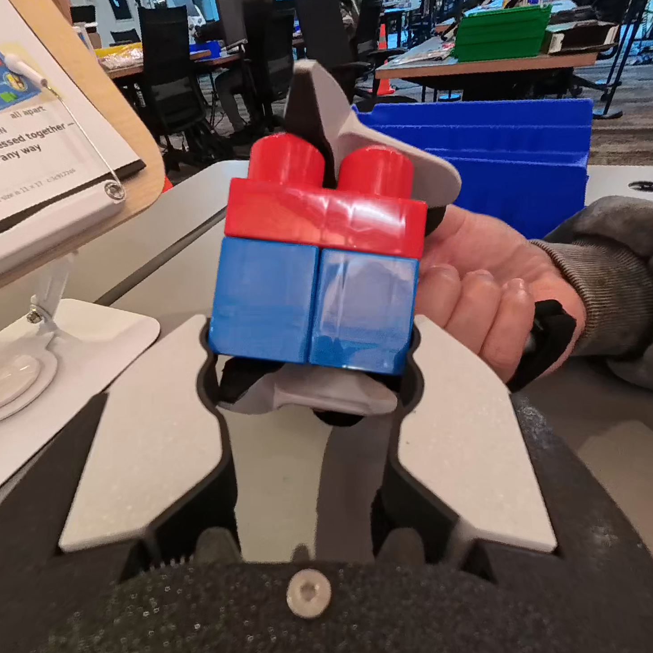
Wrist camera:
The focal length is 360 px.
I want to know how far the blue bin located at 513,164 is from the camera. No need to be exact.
284mm, roughly.
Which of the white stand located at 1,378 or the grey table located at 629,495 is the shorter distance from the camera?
The grey table is nearer the lens.
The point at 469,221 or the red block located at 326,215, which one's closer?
The red block located at 326,215 is closer to the camera.
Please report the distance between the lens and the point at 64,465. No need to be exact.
Close to 68mm.
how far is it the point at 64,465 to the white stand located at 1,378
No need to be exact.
I'd say 303mm.
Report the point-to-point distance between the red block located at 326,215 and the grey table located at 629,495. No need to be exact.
approx 212mm
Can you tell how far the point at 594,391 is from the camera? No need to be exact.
Somewhere near 241mm.
